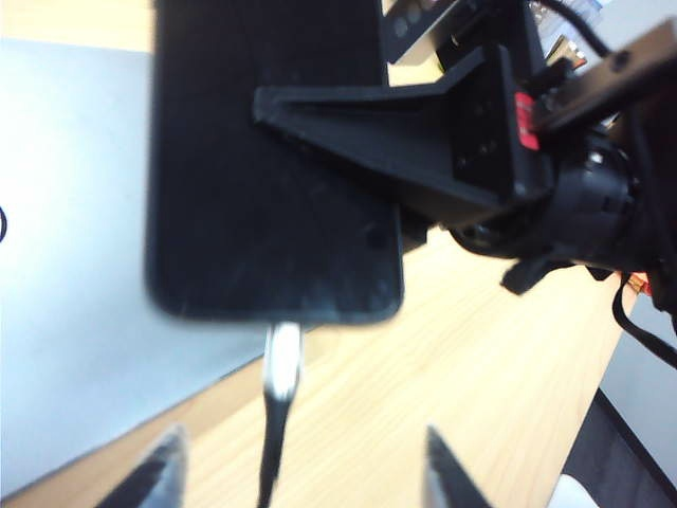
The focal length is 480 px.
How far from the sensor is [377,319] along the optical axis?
14.7 cm

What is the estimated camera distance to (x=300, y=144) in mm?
148

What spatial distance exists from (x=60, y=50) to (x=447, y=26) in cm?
23.0

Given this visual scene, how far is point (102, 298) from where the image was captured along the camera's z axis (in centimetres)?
22.3

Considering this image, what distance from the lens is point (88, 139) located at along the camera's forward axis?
0.267 m

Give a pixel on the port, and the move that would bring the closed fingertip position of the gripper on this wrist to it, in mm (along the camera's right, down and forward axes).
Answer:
(284, 321), offset (-9, -20, 39)

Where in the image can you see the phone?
[270, 170]

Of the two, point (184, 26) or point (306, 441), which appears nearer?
point (184, 26)

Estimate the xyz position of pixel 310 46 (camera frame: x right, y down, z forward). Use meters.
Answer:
(-0.012, -0.069, 0.158)

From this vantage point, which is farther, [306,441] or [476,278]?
[476,278]

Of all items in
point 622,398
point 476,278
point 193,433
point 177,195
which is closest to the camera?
point 177,195

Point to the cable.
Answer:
(273, 446)

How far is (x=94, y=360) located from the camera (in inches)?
8.12

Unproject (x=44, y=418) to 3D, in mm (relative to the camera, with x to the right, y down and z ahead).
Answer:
(-115, 62, 184)

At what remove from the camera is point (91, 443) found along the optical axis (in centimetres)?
18.9

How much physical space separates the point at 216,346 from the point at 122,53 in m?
0.212

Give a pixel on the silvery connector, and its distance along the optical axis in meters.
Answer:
(284,361), 0.135 meters

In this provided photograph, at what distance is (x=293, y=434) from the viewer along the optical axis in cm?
26.6

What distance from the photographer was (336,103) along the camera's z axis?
0.153 meters

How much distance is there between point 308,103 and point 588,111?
84 millimetres

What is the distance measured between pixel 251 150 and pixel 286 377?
66 mm
